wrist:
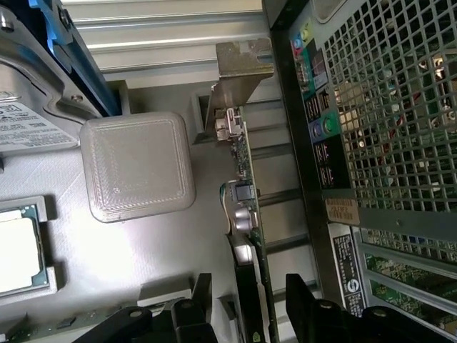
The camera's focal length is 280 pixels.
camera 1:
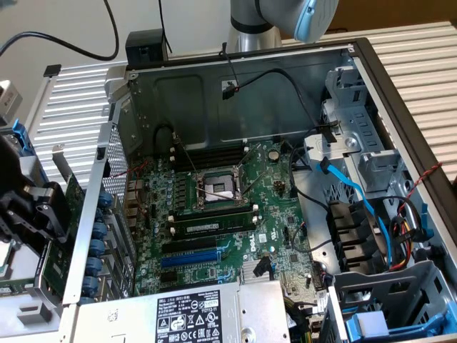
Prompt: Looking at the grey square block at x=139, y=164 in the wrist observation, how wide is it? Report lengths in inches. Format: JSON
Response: {"estimate_in": 1.1}

